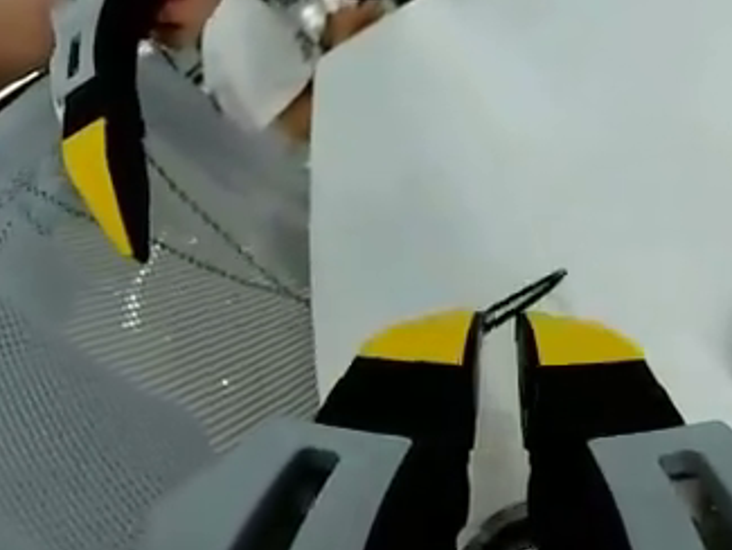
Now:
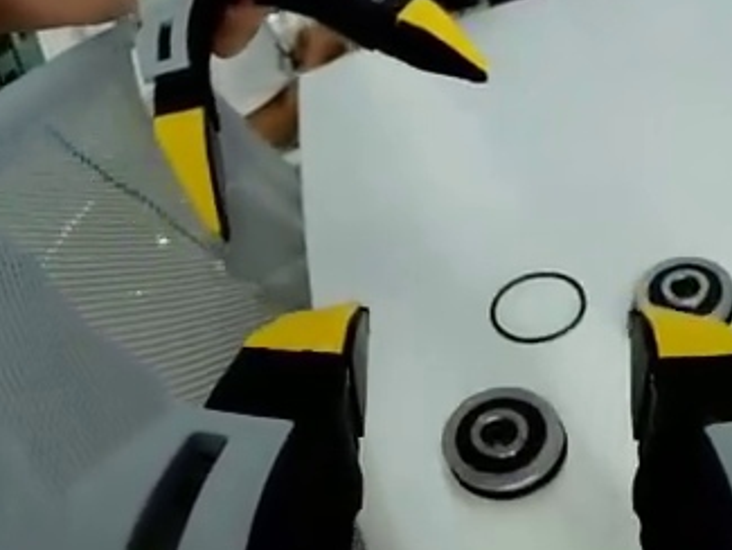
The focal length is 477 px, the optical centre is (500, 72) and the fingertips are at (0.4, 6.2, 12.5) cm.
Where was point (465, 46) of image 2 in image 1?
out of view
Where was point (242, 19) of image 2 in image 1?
[188, 10]
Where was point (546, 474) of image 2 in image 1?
out of view
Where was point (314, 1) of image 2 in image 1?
out of view
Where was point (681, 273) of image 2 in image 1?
out of view
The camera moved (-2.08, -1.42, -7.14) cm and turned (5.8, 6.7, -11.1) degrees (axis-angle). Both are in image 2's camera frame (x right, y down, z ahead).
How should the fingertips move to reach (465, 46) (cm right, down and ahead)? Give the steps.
Same point in image 1: out of view, so can't triangulate
Estimated depth ≈ 20.8 cm
Right of the camera = (x − centre x) × depth / focal length = (465 − 500) × 20.8 / 477 = -1.5 cm
Down from the camera = (y − centre y) × depth / focal length = (46 − 72) × 20.8 / 477 = -1.1 cm
Offset = (right, down, depth) − fingertips = (-1.5, -1.1, 20.8) − (0.4, 6.2, 12.5) = (-1.9, -7.3, 8.3) cm
Between the fingers? no
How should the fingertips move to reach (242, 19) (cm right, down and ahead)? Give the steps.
Same point in image 1: (188, 10)
Lens distortion: too large to triangulate
Estimated depth ≈ 22.9 cm
Right of the camera ≈ -13.9 cm
Down from the camera ≈ -2.9 cm
Offset = (right, down, depth) − fingertips = (-13.9, -2.9, 22.9) − (0.4, 6.2, 12.5) = (-14.3, -9.1, 10.4) cm
Between the fingers? no
